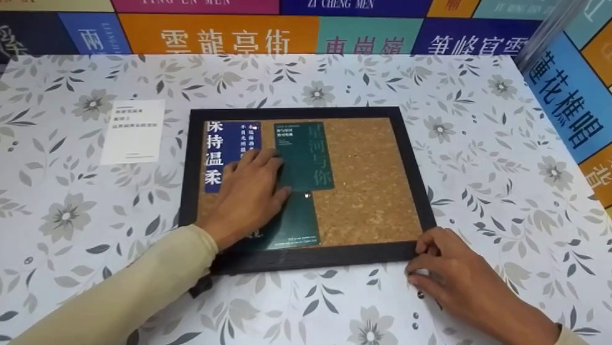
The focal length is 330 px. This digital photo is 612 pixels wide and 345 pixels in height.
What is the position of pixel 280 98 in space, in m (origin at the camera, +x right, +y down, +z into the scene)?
(-0.050, -0.145, 0.646)

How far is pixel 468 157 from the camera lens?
2.006 feet

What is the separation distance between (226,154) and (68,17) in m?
0.39

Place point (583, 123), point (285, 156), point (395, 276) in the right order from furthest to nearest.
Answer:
1. point (583, 123)
2. point (285, 156)
3. point (395, 276)

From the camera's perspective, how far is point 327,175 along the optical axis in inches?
21.61

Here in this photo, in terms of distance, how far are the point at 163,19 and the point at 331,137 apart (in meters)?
0.40

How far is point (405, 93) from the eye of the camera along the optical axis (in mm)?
682

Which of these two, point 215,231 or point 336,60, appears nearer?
point 215,231

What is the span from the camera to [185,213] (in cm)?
49.5

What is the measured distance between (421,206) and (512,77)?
1.449ft

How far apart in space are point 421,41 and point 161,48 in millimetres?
558

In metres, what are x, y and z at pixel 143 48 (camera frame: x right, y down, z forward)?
(-0.327, -0.250, 0.666)

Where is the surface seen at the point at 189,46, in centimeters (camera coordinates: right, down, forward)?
(-23.9, -25.9, 67.6)

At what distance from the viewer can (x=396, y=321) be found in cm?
45.4

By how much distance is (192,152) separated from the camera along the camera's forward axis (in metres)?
0.55

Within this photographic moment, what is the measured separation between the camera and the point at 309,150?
1.872 ft

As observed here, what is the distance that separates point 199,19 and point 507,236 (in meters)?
0.68

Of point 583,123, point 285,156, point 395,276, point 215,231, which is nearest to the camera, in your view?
point 215,231

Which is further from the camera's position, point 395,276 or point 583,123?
point 583,123

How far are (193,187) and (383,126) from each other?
0.35 metres

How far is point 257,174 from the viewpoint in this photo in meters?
0.45

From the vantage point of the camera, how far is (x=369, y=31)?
2.290ft

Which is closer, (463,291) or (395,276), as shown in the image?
(463,291)
